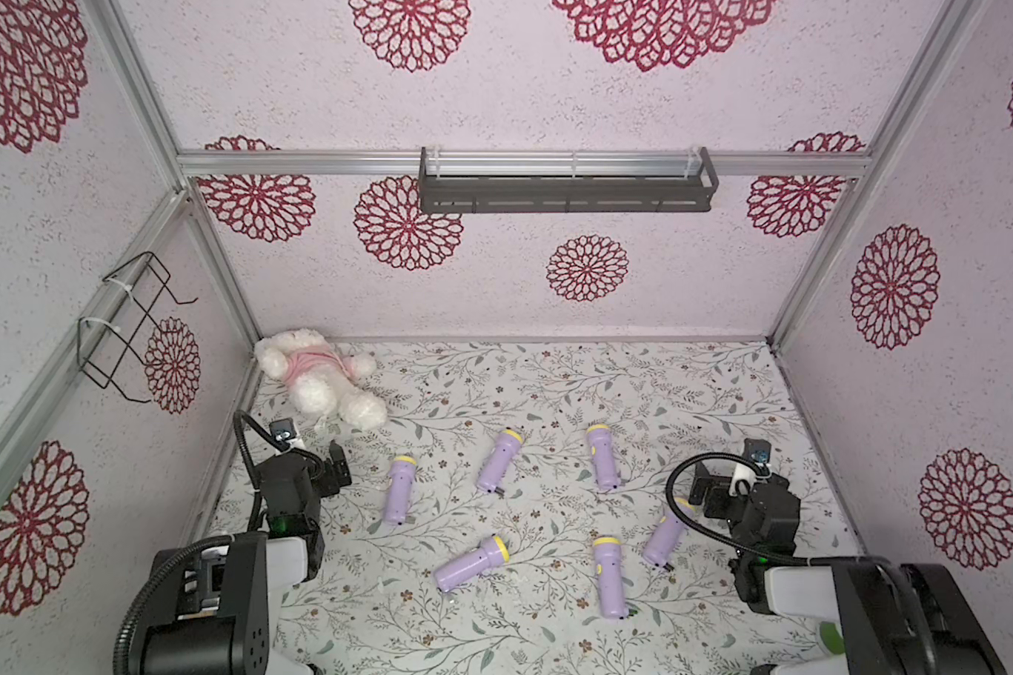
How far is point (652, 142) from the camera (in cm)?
94.0
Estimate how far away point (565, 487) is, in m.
1.001
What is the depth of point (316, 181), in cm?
98.0
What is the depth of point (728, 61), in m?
0.835
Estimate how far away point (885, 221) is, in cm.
94.4
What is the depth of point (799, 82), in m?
0.865
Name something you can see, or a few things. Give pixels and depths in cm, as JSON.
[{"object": "purple flashlight", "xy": [599, 437], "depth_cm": 104.5}, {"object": "purple flashlight", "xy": [496, 552], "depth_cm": 88.6}]
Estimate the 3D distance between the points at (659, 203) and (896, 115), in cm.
39.4
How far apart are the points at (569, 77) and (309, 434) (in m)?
0.771
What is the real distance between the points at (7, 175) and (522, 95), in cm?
68.6
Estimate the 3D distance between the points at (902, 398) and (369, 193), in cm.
98.3
